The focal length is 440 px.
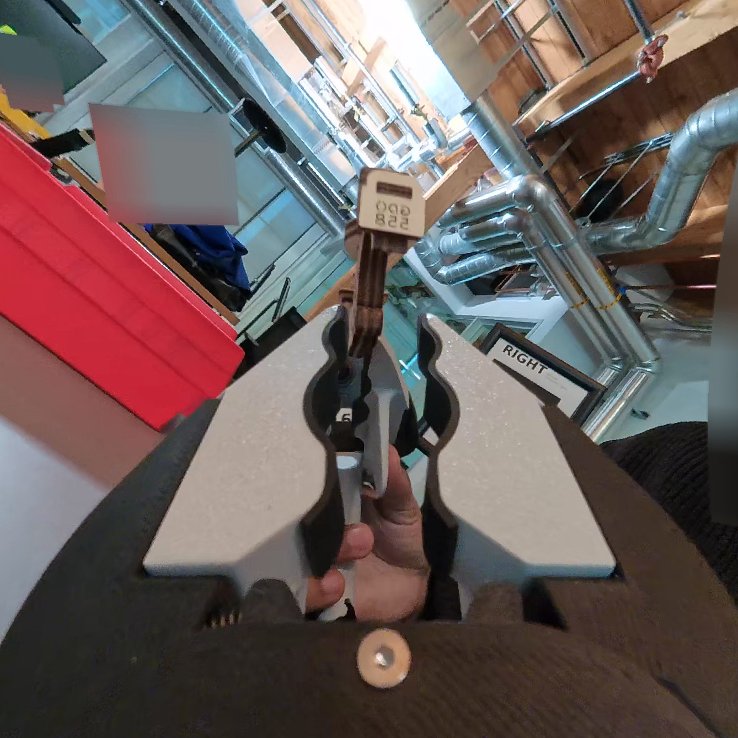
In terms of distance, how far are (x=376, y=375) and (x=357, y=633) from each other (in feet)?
0.51

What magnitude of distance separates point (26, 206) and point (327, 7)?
4.98 m

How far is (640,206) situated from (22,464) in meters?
3.84

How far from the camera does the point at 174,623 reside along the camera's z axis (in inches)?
2.33

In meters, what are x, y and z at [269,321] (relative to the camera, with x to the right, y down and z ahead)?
(-0.953, -0.473, 4.393)

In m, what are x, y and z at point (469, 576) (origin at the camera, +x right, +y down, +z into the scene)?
(0.017, 0.034, 0.073)

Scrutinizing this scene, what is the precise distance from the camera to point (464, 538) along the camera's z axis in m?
0.07

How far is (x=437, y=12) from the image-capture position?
237.2 centimetres

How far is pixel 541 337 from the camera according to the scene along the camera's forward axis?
3301mm

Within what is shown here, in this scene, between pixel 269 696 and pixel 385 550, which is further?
pixel 385 550

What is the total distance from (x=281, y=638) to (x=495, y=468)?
0.04 meters

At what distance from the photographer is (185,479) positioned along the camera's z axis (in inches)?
3.10

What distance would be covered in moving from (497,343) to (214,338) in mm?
648

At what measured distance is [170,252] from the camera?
1.63m

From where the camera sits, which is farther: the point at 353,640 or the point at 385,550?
the point at 385,550

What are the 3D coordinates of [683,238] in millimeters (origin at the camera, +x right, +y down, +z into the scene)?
(1977, -823, 2661)

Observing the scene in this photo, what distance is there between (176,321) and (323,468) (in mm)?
343

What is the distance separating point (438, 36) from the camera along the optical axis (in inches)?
94.04

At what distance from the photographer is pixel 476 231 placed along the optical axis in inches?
127.90

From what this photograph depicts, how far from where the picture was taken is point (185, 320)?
0.38 metres
